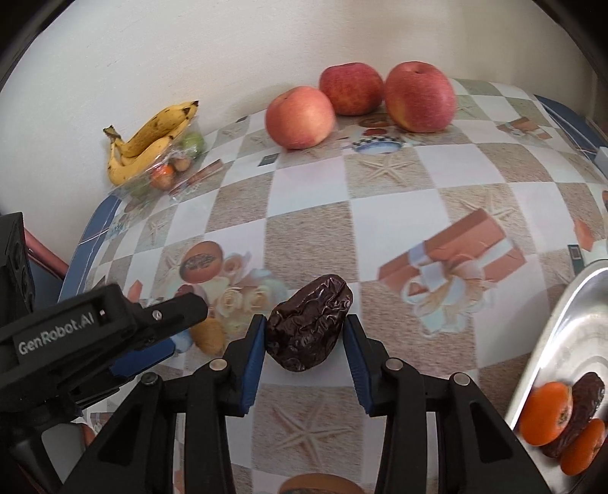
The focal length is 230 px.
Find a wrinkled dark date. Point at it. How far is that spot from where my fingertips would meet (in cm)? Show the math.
Where the fingertips would meet: at (304, 325), depth ≈ 12.9 cm
Wrinkled dark date: at (303, 328), depth ≈ 10.4 cm
Ahead = object depth − fingertip depth = 10.4 − 12.9 = -2.5 cm
Right of the fingertips ≈ -0.1 cm
Down from the fingertips ≈ -0.6 cm
Distance = √(ahead² + right² + down²) = √((-2.5)² + (-0.1)² + (-0.6)²) = 2.6 cm
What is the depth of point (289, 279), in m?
0.152
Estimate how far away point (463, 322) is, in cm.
10.3
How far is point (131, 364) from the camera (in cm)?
11.7
